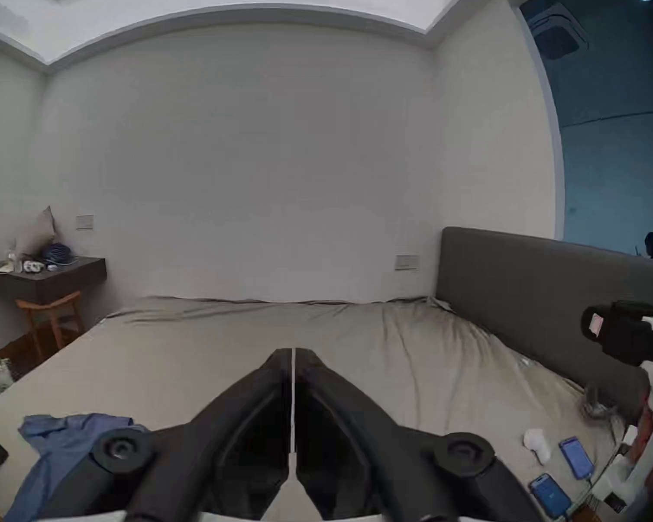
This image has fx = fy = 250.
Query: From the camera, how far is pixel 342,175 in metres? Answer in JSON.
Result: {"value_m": 1.38}
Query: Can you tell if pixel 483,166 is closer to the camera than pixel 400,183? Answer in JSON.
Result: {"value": true}
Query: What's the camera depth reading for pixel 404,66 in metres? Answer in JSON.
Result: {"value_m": 1.31}
